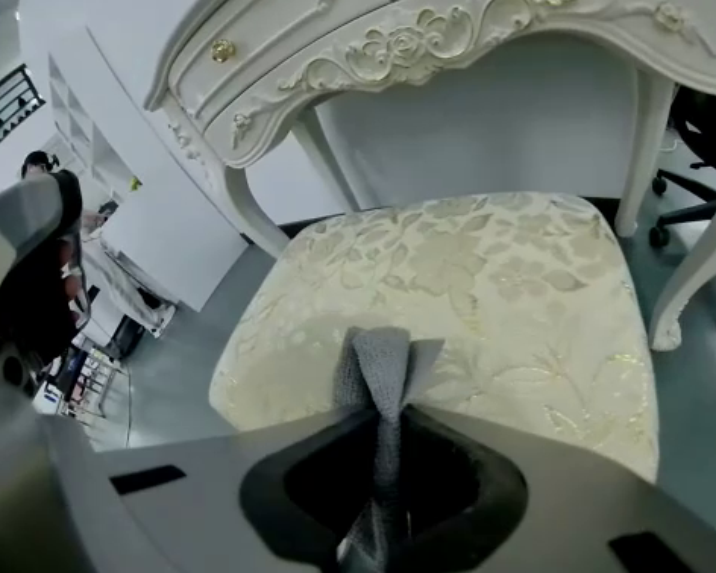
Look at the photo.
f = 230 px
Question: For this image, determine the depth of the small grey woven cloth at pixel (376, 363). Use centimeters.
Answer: 10.4 cm

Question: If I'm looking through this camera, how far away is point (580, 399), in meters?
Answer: 0.065 m

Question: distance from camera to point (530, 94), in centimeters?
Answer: 36.3 cm

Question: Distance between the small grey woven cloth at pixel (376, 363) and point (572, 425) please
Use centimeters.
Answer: 9.3 cm

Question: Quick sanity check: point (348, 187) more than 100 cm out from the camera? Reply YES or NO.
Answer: NO

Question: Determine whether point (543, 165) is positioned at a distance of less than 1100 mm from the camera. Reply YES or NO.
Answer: YES

